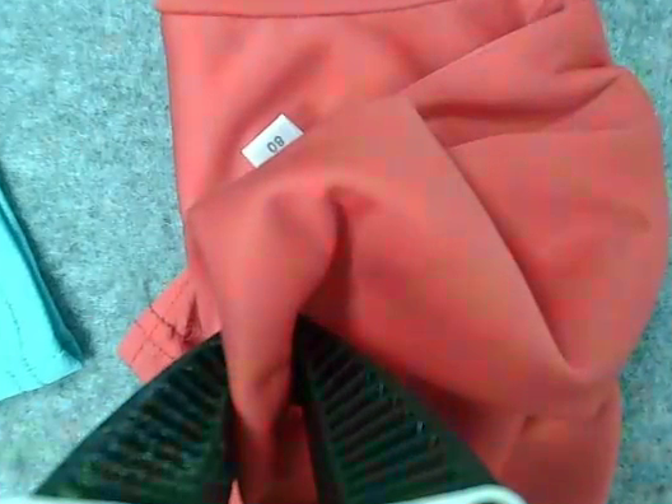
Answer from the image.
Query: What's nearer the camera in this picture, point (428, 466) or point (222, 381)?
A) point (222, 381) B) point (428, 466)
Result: B
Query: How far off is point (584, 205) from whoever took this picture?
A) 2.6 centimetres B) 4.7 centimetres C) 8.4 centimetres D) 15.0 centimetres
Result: D
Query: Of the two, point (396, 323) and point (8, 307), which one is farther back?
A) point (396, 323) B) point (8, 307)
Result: B
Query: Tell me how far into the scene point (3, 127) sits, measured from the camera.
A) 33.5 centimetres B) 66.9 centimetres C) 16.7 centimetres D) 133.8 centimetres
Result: C
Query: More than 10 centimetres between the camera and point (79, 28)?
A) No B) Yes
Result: B
